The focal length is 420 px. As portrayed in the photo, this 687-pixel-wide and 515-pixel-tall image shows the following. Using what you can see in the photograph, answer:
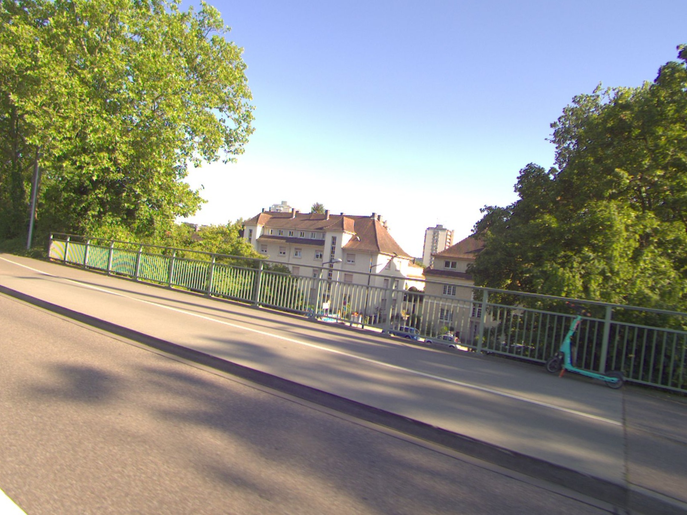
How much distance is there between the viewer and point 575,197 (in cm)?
1551

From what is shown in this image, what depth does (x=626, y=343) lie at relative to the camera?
288 inches

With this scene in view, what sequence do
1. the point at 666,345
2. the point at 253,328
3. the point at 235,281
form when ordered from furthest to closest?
1. the point at 235,281
2. the point at 253,328
3. the point at 666,345

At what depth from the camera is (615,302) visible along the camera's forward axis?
8.38m

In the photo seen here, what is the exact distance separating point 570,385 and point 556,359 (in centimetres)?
63

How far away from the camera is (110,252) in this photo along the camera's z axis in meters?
16.8

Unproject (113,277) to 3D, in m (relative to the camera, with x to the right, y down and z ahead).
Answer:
(-8.84, 0.75, 16.29)

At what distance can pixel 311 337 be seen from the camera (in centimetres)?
830

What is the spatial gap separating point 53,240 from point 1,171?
79.8 feet

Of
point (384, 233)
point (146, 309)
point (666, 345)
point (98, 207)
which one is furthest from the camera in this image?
point (384, 233)

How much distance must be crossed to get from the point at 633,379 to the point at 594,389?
1039 millimetres

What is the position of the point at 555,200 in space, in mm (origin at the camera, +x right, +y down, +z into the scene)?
(8041, -2089, 16142)

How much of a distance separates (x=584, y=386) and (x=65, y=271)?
17491 mm

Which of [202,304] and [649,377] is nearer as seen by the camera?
[649,377]

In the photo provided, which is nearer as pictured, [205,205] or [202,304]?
[202,304]

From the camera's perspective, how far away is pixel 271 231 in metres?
73.3

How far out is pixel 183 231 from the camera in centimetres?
2333

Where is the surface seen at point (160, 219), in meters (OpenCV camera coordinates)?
(-8.46, -1.66, 19.59)

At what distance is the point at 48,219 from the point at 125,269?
12.0 meters

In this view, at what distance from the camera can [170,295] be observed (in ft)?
41.2

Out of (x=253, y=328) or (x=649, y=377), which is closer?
(x=649, y=377)

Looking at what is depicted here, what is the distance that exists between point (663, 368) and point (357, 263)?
55.2 metres

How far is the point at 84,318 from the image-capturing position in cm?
778
